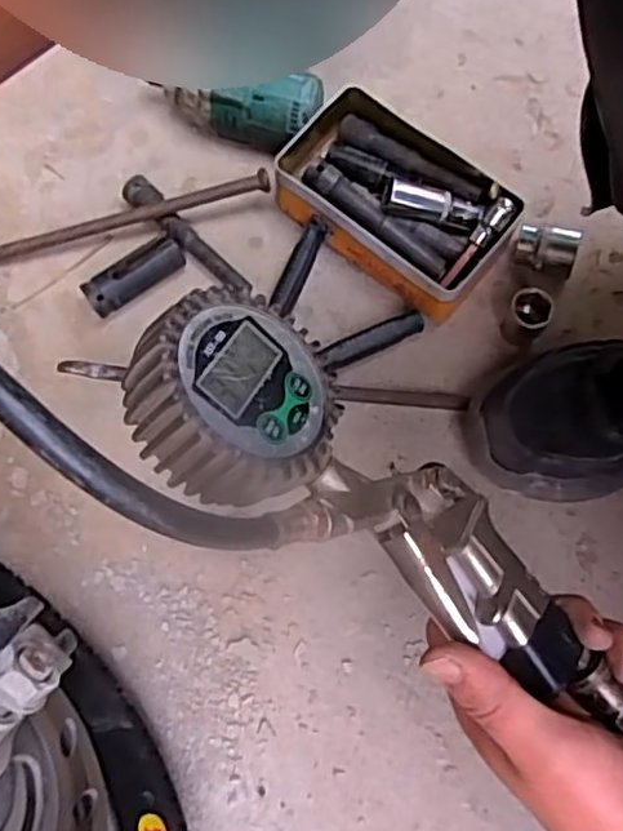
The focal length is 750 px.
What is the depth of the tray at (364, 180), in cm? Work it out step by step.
Edges: (298, 132), (488, 271)
Real size ~ 18.7 cm
Size in the image = sqrt((488 - 298)**2 + (271 - 132)**2) = 235 px
Depth = focal length * real size / size in the image = 750 * 18.7 / 235 = 59.7 cm
